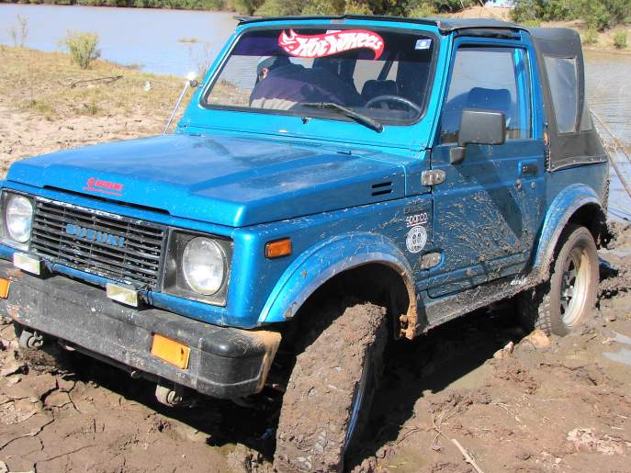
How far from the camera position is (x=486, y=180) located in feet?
13.2

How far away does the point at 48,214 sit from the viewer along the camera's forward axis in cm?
331

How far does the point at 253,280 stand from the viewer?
277 cm

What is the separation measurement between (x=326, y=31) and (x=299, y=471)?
7.93ft

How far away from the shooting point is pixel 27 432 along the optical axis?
3501 millimetres

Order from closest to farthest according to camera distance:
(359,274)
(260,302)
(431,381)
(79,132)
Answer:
(260,302), (359,274), (431,381), (79,132)

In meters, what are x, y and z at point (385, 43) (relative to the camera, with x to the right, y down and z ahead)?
(0.38, -1.04, 3.99)

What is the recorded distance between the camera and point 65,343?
3.33 m

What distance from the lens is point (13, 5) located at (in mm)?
60957

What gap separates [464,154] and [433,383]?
55.6 inches

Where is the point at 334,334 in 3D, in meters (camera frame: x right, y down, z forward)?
(0.08, 0.41, 3.10)

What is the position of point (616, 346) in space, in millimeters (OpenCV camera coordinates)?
(2069, 757, 5087)

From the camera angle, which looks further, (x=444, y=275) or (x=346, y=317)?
(x=444, y=275)

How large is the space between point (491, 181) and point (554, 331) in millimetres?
1472

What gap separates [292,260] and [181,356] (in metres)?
0.56

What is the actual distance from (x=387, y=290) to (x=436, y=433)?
2.65ft

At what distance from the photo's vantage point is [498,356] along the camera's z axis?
4.75 meters

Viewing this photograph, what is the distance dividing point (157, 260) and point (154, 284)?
0.10m

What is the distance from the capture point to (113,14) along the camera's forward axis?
55.5 metres

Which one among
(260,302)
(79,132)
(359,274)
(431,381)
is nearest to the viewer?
(260,302)

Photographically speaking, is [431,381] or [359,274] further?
[431,381]

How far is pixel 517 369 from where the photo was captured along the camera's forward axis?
4.51 metres

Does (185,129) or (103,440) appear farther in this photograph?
(185,129)
